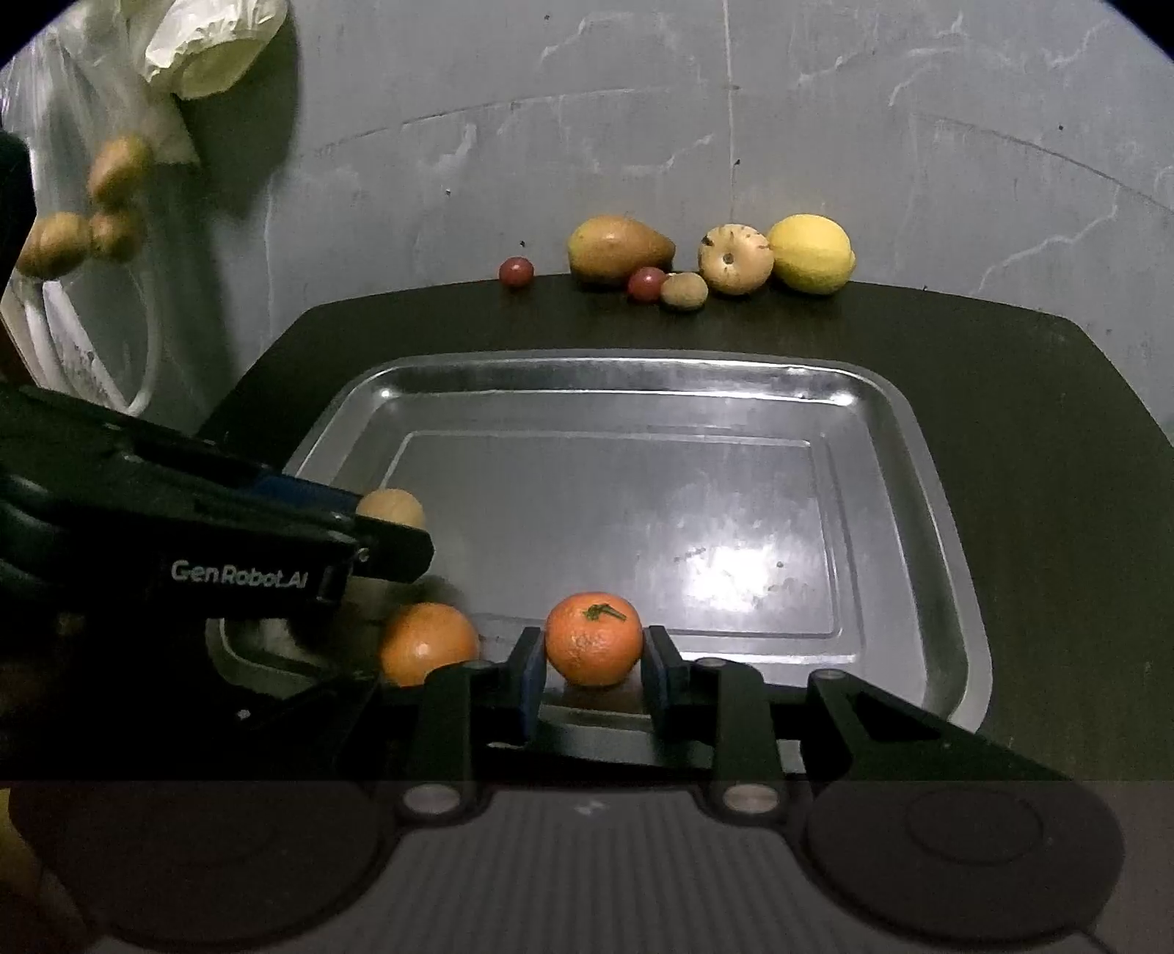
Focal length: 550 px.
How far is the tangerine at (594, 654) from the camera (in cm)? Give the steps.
Physical size ≈ 2.6 cm
Edge pixels: (592, 592), (596, 689)
Size in the image = sqrt((596 - 592)^2 + (689 - 592)^2) = 97 px
Depth = focal length * physical size / size in the image = 550 * 2.6 / 97 = 14.7 cm
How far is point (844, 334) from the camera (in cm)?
29.6
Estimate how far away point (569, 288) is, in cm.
36.1
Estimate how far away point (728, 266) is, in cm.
30.6
